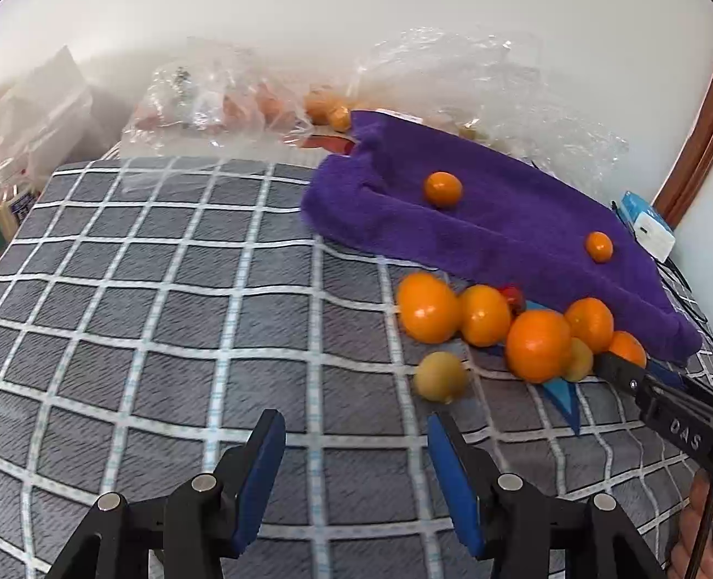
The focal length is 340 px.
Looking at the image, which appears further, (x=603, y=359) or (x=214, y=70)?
(x=214, y=70)

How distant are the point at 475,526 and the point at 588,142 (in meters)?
0.528

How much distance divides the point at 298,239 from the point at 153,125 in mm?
192

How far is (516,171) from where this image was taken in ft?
1.152

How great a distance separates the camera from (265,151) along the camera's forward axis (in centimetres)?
26.4

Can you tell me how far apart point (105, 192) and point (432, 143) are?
319mm

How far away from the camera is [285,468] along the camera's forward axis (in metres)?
0.114

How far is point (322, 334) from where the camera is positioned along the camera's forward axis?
0.161 metres

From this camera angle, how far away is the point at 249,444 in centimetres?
8.5

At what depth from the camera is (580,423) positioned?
15.5 centimetres

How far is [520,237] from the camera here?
0.276 meters

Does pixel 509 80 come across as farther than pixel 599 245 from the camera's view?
Yes

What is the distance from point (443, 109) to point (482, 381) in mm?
378

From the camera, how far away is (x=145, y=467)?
99mm

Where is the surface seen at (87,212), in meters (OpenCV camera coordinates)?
(-0.202, -0.066, 0.191)

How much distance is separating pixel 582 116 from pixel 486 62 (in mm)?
161

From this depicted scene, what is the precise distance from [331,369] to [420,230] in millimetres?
103

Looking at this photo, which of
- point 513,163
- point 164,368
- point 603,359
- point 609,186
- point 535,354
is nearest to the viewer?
point 164,368

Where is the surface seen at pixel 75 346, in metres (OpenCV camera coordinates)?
(-0.141, 0.023, 0.124)

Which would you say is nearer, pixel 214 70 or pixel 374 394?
pixel 374 394

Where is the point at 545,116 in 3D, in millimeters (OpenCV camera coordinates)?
(266, -257, 382)

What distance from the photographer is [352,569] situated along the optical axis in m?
0.089

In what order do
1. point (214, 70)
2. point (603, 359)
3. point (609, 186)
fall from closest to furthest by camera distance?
point (603, 359) → point (214, 70) → point (609, 186)
